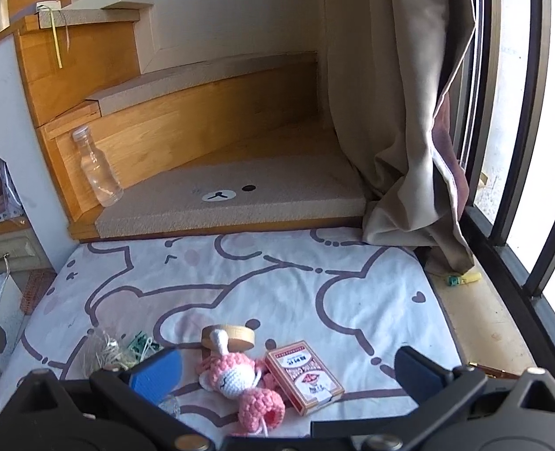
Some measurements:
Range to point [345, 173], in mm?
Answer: Estimated at 668 mm.
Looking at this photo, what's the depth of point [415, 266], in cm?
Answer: It's roughly 53.0 cm from the lens.
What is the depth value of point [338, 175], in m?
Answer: Point [338, 175] sits about 0.661 m away.
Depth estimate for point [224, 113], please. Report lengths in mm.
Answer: Estimated at 820 mm.
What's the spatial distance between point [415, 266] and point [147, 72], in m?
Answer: It comes to 0.998 m.
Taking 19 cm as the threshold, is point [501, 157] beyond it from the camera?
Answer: Yes
